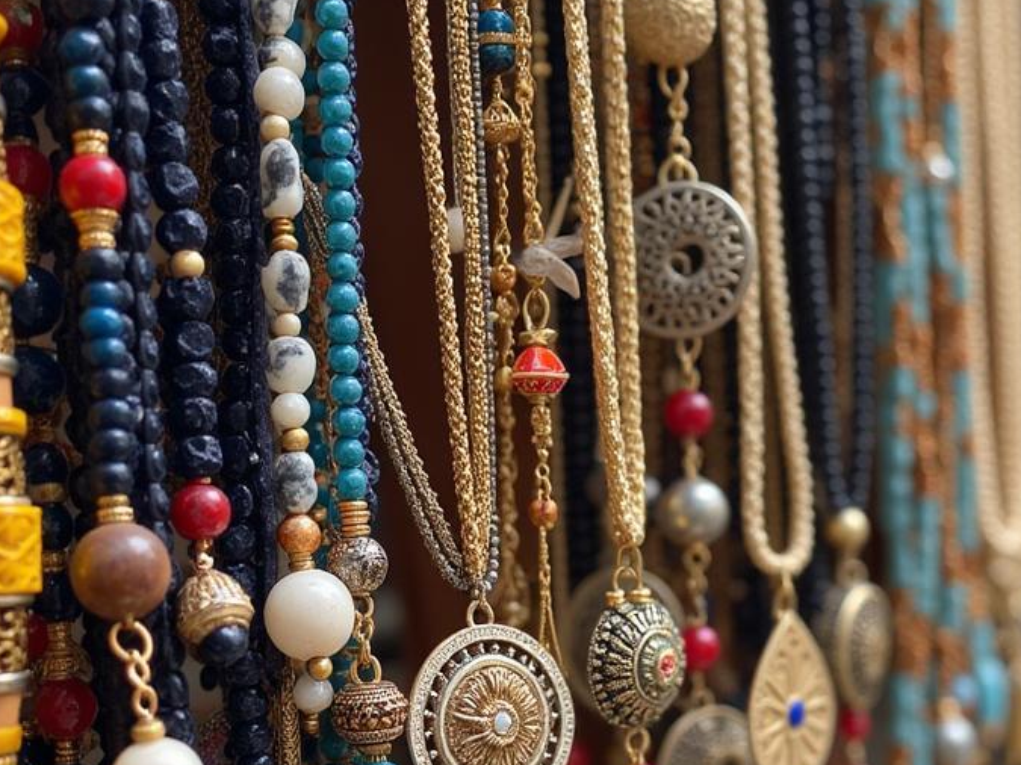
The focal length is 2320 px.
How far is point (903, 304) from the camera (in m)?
0.660
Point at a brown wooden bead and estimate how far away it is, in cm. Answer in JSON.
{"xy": [121, 570], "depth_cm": 43.4}
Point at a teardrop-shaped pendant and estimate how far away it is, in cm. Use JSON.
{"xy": [791, 708], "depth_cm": 59.4}
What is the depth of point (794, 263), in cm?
60.7
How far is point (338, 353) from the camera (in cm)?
48.2
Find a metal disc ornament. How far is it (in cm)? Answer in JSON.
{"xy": [489, 721], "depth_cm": 49.8}
